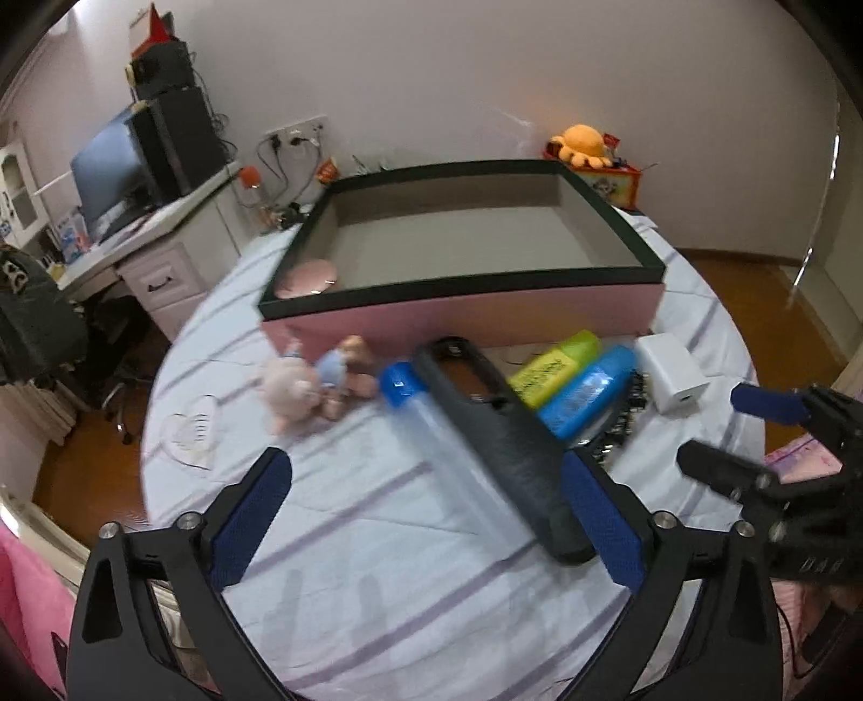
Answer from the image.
Give me the signed offset of the plush doll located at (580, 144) from the camera along each of the axes x right, y up, z forward, in cm.
[51.2, 68.8, 84.3]
